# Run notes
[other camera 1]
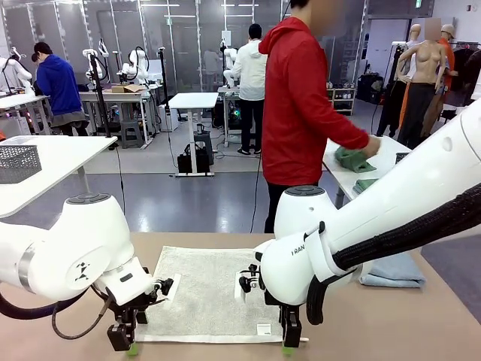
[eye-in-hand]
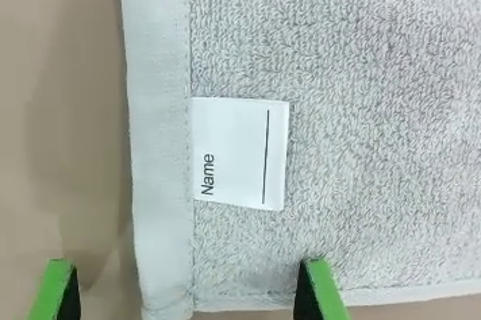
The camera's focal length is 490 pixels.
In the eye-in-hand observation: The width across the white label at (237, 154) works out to 0.027m.
